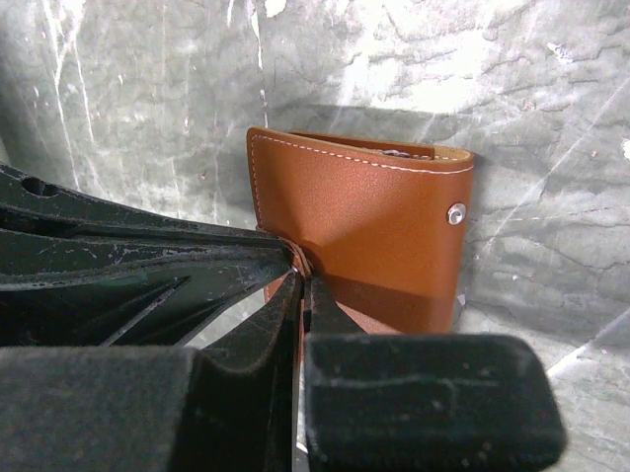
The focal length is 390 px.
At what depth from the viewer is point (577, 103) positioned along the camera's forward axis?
0.301 ft

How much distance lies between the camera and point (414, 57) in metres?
0.108

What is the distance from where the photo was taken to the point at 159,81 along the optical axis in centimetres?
17.6

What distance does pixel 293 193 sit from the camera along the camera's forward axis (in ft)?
0.451

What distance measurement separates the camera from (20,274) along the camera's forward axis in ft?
0.319

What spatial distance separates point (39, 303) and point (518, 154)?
0.142 meters

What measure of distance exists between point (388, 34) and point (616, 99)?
0.060 meters

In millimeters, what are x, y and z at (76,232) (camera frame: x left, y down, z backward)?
(71, -1, -116)

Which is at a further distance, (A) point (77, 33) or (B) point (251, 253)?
(A) point (77, 33)

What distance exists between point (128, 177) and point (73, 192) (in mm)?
116

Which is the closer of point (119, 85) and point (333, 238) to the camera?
point (333, 238)

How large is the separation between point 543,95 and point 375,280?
7.2 cm

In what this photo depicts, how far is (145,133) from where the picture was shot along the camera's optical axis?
201 millimetres

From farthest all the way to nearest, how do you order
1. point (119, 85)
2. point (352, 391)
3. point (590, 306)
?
point (119, 85), point (590, 306), point (352, 391)

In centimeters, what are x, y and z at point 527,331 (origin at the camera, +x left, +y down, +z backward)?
(-7.1, 3.2, -12.7)

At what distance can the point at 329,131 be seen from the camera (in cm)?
13.6

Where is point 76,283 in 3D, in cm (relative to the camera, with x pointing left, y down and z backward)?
(6.5, 1.3, -10.6)

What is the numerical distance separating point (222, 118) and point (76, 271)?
0.087 meters

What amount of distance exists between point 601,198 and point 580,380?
0.064 m

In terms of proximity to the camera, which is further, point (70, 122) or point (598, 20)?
point (70, 122)

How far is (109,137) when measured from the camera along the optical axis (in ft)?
0.733

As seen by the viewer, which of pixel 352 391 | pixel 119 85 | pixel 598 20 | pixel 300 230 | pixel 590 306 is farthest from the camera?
pixel 119 85

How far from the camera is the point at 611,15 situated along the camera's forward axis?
0.081m
